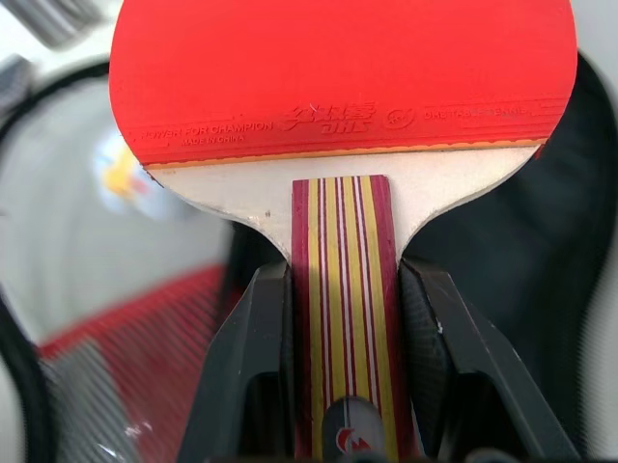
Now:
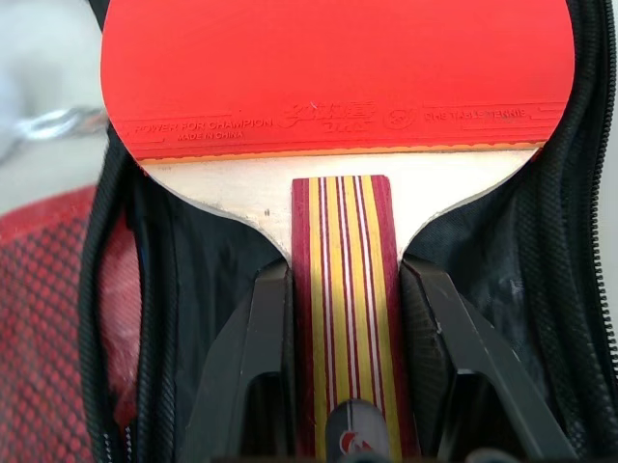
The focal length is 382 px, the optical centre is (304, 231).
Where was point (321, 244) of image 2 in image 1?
moved
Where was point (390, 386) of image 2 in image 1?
moved
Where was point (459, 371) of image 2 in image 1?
on the gripper
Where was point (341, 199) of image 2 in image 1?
moved
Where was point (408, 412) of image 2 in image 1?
on the gripper
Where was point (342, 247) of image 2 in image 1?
moved
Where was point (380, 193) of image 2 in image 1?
moved
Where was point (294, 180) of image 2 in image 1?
moved
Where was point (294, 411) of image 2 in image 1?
on the gripper
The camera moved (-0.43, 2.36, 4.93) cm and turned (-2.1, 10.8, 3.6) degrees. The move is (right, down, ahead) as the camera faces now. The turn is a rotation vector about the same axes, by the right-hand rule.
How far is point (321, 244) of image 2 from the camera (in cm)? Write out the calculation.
Match in image 1: it moved, so can't triangulate
Estimated depth ~ 8.8 cm
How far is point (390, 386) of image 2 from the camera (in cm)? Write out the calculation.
Match in image 1: it moved, so can't triangulate
Estimated depth ~ 7.7 cm
